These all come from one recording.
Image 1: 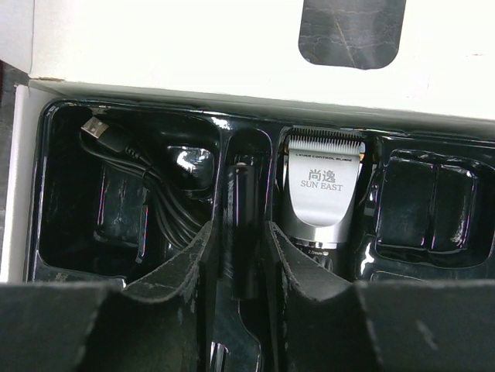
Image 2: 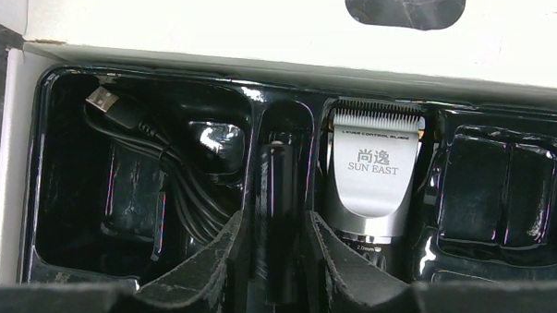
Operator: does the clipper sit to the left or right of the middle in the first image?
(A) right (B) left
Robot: (A) right
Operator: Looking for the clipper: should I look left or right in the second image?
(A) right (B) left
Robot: (A) right
